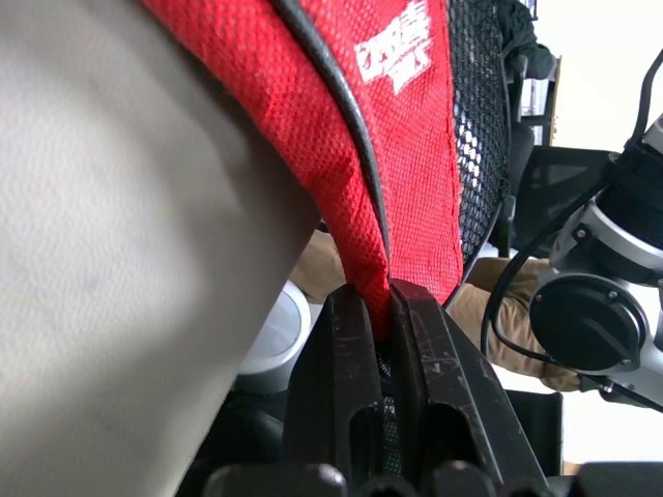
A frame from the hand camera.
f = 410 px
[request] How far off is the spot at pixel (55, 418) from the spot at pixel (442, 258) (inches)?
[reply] 4.8
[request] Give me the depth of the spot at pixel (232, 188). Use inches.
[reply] 3.4
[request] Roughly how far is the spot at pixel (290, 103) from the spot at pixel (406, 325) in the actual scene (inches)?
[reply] 1.8
